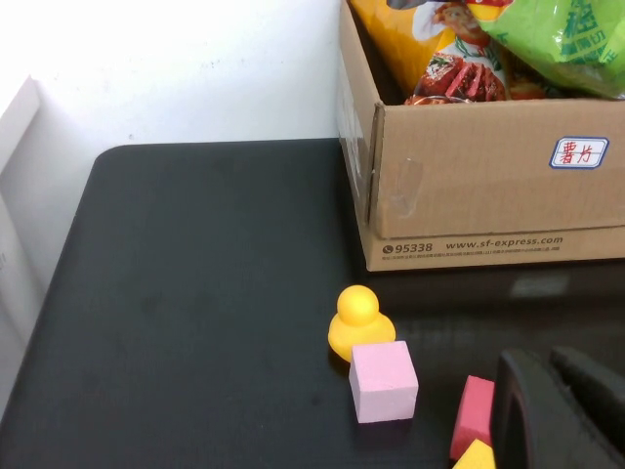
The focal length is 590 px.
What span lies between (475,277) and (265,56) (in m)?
0.297

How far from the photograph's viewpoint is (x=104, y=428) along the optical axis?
376mm

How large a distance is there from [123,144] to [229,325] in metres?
0.289

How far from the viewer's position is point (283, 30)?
0.570 m

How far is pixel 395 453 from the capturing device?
361mm

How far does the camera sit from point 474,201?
1.410 feet

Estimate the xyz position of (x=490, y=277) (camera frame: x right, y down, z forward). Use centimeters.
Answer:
(14.7, 2.8, 47.7)

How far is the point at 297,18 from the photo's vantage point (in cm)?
56.3

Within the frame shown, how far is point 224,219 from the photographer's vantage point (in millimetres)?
535

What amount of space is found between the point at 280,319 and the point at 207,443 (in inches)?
4.27

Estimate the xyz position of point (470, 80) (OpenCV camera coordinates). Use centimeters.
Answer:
(11.3, -11.3, 41.5)

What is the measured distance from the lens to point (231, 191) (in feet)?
1.861

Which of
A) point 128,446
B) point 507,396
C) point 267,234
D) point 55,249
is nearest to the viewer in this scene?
point 507,396

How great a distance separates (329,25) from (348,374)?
1.126 feet

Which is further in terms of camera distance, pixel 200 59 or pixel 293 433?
pixel 200 59

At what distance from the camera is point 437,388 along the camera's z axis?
1.303ft

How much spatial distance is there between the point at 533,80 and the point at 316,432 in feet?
0.946

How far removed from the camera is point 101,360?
1.367 ft

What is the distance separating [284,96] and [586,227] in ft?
1.038

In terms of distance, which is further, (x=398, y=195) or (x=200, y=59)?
(x=200, y=59)

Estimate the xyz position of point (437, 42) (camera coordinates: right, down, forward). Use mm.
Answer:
(94, -146, 434)

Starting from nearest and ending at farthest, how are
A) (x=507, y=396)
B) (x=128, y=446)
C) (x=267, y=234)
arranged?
1. (x=507, y=396)
2. (x=128, y=446)
3. (x=267, y=234)
